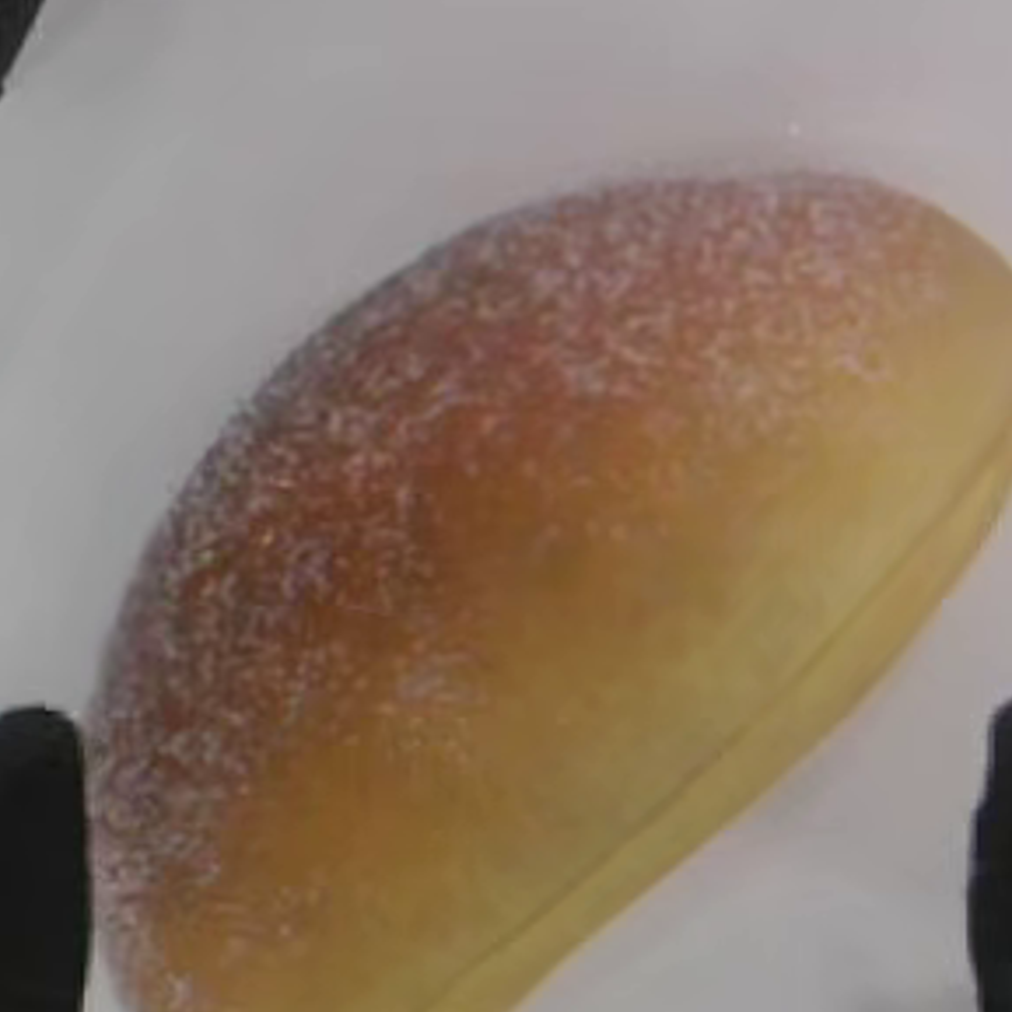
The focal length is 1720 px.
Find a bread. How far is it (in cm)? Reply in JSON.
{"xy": [569, 607], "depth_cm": 14.3}
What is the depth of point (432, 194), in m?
0.206
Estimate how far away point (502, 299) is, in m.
0.147
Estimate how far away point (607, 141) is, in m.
0.204
